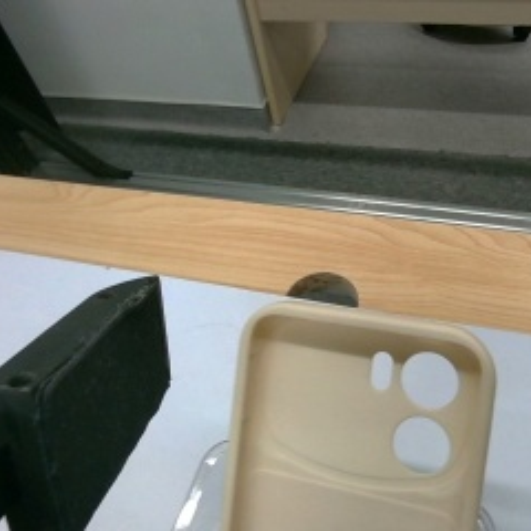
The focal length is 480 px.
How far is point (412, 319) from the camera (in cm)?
15.3
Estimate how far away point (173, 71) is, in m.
1.434
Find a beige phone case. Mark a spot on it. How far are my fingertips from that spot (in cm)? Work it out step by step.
Where the fingertips would meet: at (375, 293), depth: about 11.2 cm
Beige phone case: at (319, 476), depth: about 15.9 cm
Ahead = object depth - fingertip depth = 15.9 - 11.2 = 4.7 cm
Right of the fingertips: about -1.5 cm
Down from the fingertips: about 6.4 cm
Distance = sqrt(ahead^2 + right^2 + down^2) = sqrt(4.7^2 + (-1.5)^2 + 6.4^2) = 8.1 cm
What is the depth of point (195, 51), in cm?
136.1
